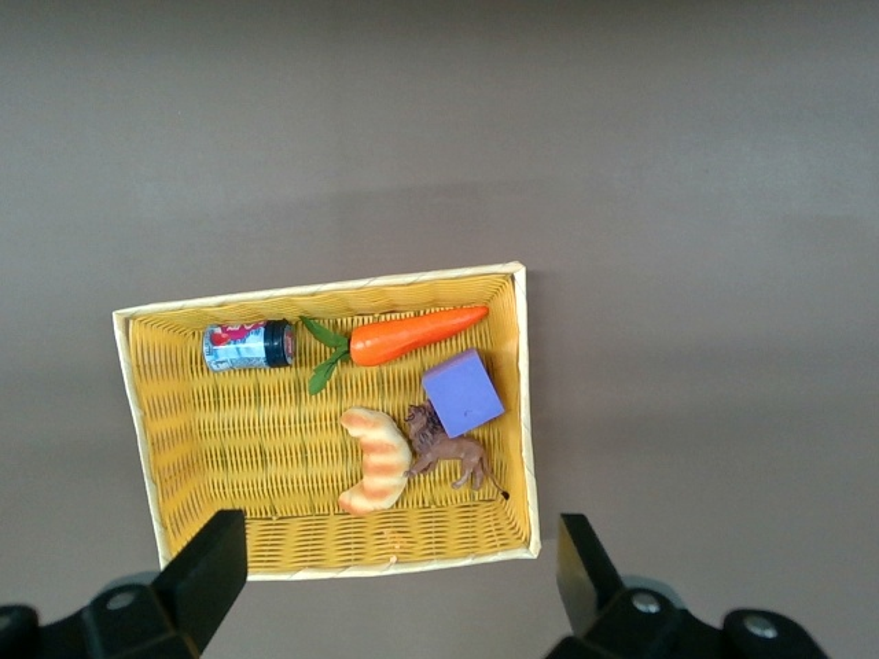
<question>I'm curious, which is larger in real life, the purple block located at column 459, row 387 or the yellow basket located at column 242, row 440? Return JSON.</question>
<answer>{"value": "yellow basket"}</answer>
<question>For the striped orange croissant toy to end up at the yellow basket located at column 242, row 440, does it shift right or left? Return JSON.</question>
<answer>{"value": "left"}</answer>
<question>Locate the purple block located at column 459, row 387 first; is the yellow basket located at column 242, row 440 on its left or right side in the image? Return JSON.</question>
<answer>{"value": "left"}</answer>
